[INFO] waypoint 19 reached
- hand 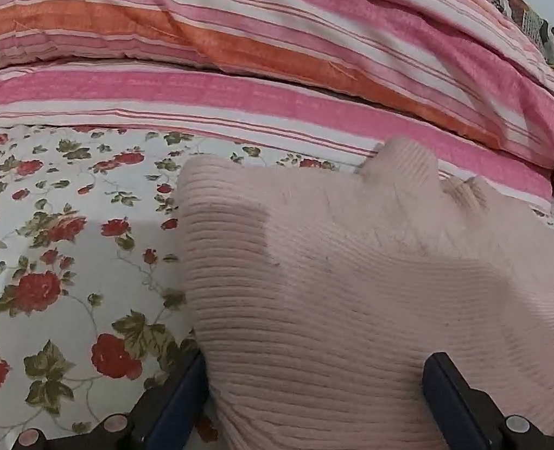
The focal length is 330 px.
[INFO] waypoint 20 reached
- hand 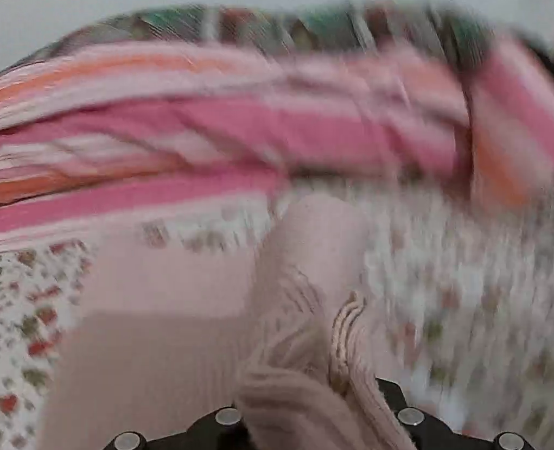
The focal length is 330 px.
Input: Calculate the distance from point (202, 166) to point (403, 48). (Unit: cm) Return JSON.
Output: {"value_cm": 38.4}
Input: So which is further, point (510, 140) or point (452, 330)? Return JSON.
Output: {"value": "point (510, 140)"}
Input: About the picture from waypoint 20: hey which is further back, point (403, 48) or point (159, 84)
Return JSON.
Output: {"value": "point (403, 48)"}
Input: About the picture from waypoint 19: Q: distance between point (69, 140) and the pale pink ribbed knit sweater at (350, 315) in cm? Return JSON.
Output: {"value_cm": 22.1}
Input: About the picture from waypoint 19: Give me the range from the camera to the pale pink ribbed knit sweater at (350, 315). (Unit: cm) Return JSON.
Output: {"value_cm": 11.5}
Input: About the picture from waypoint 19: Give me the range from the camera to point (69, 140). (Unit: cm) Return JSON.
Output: {"value_cm": 20.3}
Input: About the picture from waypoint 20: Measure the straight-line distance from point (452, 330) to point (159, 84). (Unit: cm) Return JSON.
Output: {"value_cm": 43.1}
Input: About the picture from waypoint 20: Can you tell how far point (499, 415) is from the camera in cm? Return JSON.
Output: {"value_cm": 15.1}
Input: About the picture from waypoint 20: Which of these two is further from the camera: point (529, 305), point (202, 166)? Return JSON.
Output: {"value": "point (202, 166)"}
